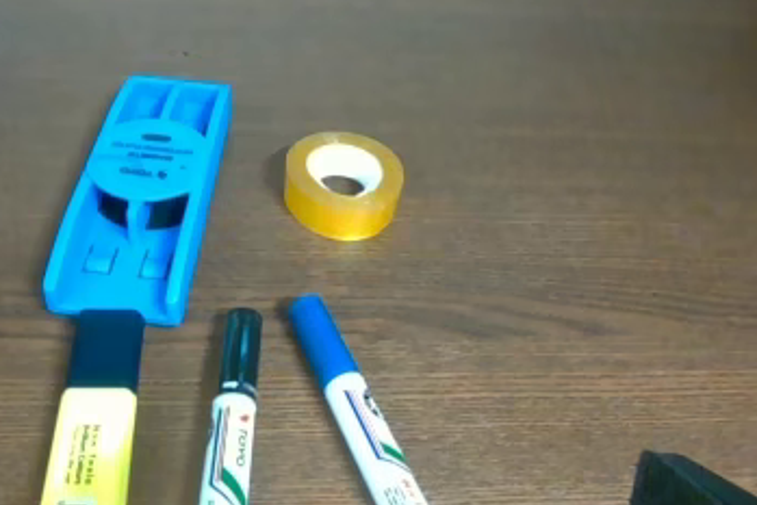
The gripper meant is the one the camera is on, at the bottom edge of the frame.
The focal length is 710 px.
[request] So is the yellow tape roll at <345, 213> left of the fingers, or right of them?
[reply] Right!
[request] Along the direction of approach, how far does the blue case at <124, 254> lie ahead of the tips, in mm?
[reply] Roughly 186mm ahead of the tips.
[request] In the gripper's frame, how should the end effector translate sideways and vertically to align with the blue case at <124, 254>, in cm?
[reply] Move the gripper 7.3cm to the left and 5.8cm down.
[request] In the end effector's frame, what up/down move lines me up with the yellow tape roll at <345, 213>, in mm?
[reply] You'd move 51mm down.
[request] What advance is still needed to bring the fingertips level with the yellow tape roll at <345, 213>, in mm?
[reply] Still 214mm.
